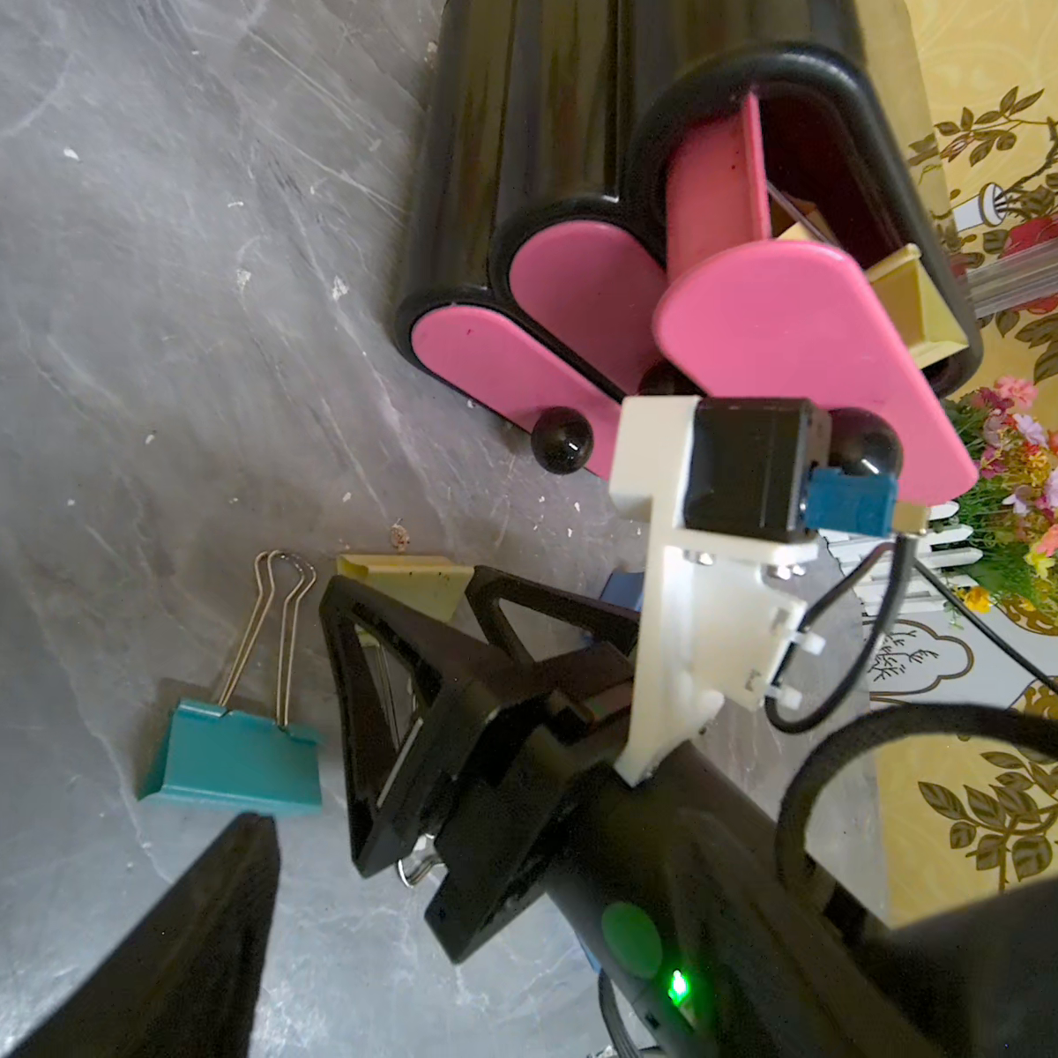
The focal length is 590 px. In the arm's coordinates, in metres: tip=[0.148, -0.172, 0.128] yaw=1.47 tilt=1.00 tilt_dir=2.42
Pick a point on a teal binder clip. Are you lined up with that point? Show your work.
Teal binder clip: pixel (233, 750)
Going straight down, the gripper lands at: (213, 778)
Gap right in the image ≈ 0.006 m
Gap up in the image ≈ 0.007 m
Image right, in the arm's axes = (cos(yaw), sin(yaw)) = (cos(1.47), sin(1.47)) = (0.101, 0.995)
Image up, in the arm's axes = (-sin(yaw), cos(yaw)) = (-0.995, 0.101)
Move = gap right × image right + gap up × image up = 0.006 × (0.101, 0.995) + 0.007 × (-0.995, 0.101) = (-0.006, 0.007) m
New position = tip + move = (0.148, -0.172) + (-0.006, 0.007) = (0.142, -0.165) m
Distance to move = √((-0.006)² + 0.007²) = 0.009 m
Lined up (within 0.02 m)? 0.009 < 0.02, so yes
